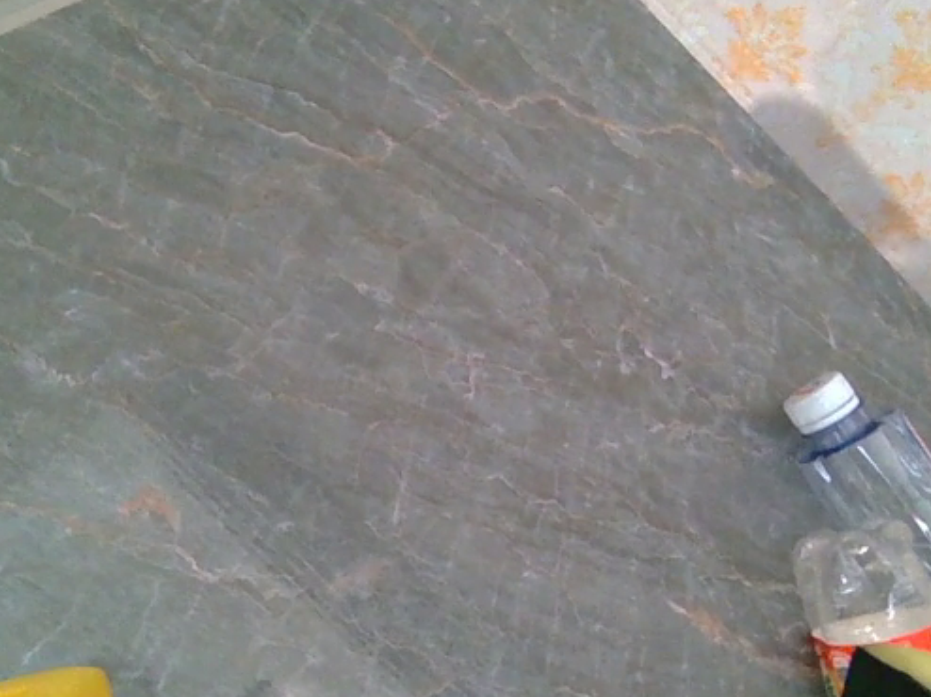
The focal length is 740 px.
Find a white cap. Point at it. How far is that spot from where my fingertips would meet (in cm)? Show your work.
Where the fingertips would meet: pixel (475, 686), depth: about 9.4 cm
White cap: pixel (828, 396), depth: about 35.9 cm
Ahead = object depth - fingertip depth = 35.9 - 9.4 = 26.5 cm
Right of the fingertips: about 17.5 cm
Down from the fingertips: about -4.2 cm
Total distance = sqrt(ahead^2 + right^2 + down^2) = sqrt(26.5^2 + 17.5^2 + (-4.2)^2) = 32.0 cm
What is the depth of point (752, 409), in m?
0.391
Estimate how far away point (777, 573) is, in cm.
36.0
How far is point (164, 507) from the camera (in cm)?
25.2
